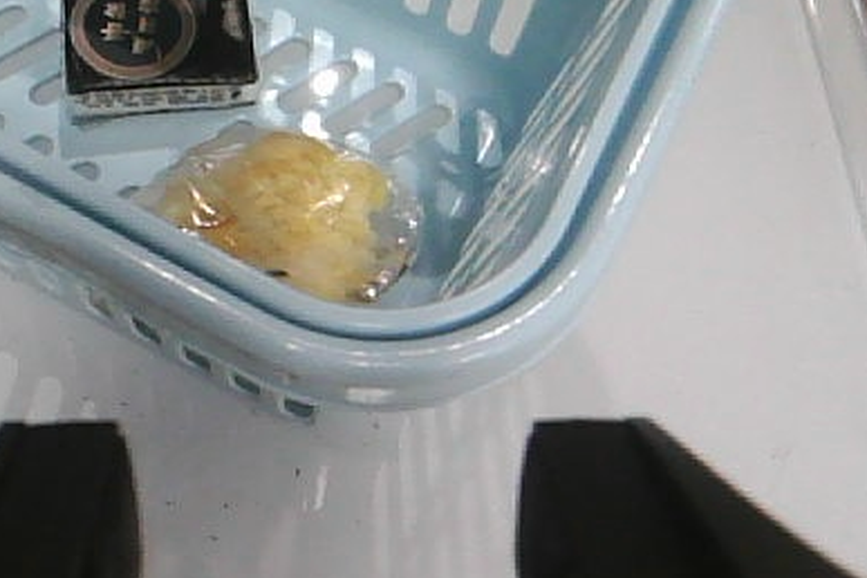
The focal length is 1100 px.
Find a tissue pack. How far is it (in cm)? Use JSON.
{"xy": [157, 36], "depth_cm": 42.9}
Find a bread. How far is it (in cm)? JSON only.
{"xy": [283, 211], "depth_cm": 36.9}
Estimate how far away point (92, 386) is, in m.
0.403
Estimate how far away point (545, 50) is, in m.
0.417
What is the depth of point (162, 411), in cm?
40.0
